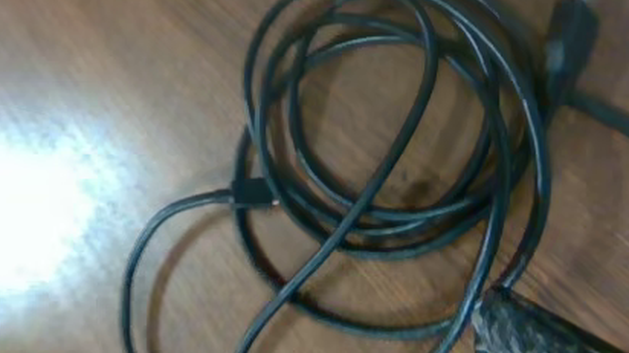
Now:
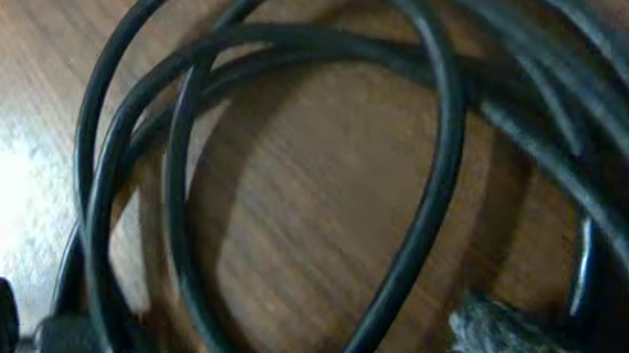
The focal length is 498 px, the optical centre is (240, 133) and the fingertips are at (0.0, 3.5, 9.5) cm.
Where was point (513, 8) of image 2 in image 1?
[465, 8]
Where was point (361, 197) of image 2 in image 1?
[391, 110]
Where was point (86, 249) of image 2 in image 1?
[253, 141]
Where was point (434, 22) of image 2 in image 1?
[423, 13]
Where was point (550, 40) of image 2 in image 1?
[479, 25]
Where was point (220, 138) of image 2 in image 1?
[314, 86]
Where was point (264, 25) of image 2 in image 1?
[342, 14]
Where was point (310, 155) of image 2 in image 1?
[364, 91]
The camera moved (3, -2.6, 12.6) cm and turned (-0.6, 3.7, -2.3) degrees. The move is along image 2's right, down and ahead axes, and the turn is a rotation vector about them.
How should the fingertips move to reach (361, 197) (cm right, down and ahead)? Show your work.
Match in image 1: (391, 110)
Lens distortion: small
With the camera's turn undone = (391, 110) rotated by (0.6, -3.7, 2.3) degrees = (357, 111)
Parallax in y = 111 - 197 = -86 px
Pixels from centre = 111 - 133 = -22 px
Depth = (focal length * move down - pixels from centre * move ahead) / parallax = (498 * (-2.6) - (-22) * 12.6) / (-86) = (-1294.8 - (-277.2)) / (-86) = -1017.6 / (-86) = 11.8 cm
Right of the camera = (x - centre x) * depth / focal length = (361 - 240) * 11.8 / 498 = 2.9 cm
Down from the camera = (y - centre y) * depth / focal length = (197 - 133) * 11.8 / 498 = 1.5 cm
Offset = (right, down, depth) - fingertips = (2.9, 1.5, 11.8) - (0.0, 3.5, 9.5) = (2.9, -2.0, 2.3) cm
Between the fingers? no
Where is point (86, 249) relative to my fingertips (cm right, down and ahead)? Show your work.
Match in image 1: (253, 141)
Lens distortion: small
With the camera's turn undone = (253, 141) rotated by (0.6, -3.7, 2.3) degrees = (221, 136)
Parallax in x = 221 - 86 = 135 px
Pixels from centre = 221 - 240 = -19 px
Depth = (focal length * move right - pixels from centre * move ahead) / parallax = (498 * 3 - (-19) * 12.6) / 135 = (1494 - (-239.4)) / 135 = 1733.4 / 135 = 12.8 cm
Right of the camera = (x - centre x) * depth / focal length = (86 - 240) * 12.8 / 498 = -4.0 cm
Down from the camera = (y - centre y) * depth / focal length = (249 - 133) * 12.8 / 498 = 3.0 cm
Offset = (right, down, depth) - fingertips = (-4.0, 3.0, 12.8) - (0.0, 3.5, 9.5) = (-4.0, -0.5, 3.3) cm
Between the fingers? no
